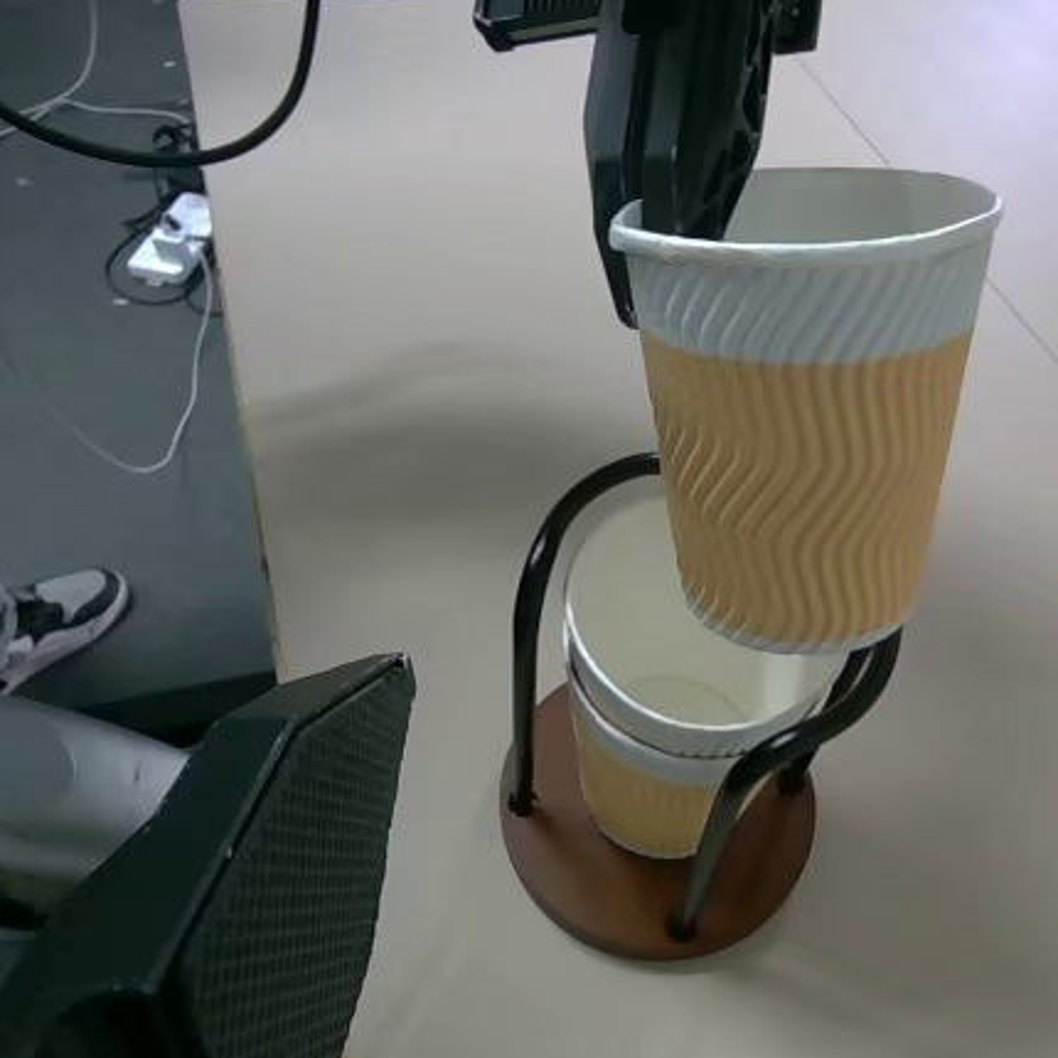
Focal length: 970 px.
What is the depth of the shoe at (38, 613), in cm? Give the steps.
Real size ≈ 9.5 cm
Edges: (23, 588), (65, 658)
Size in pixels = √((65 − 23)² + (658 − 588)²) = 82 px
Distance from the camera = focal length × real size / size in pixels = 970 × 9.5 / 82 = 112.4 cm
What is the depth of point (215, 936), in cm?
6.1
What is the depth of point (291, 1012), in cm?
7.0
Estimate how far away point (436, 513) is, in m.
0.396
